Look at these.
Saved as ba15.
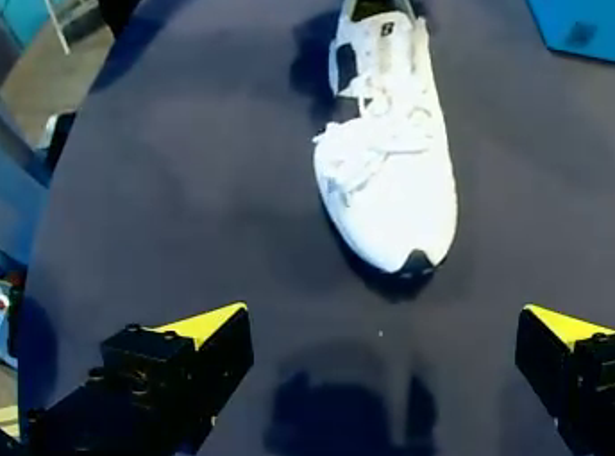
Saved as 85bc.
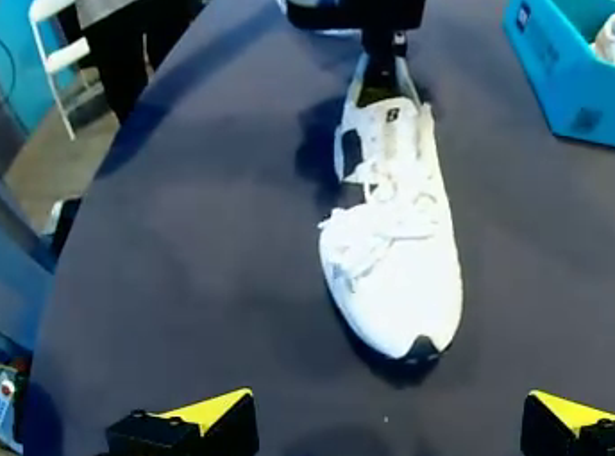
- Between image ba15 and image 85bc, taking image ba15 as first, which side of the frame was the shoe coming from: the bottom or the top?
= the top
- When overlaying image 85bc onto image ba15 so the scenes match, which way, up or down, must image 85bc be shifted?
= up
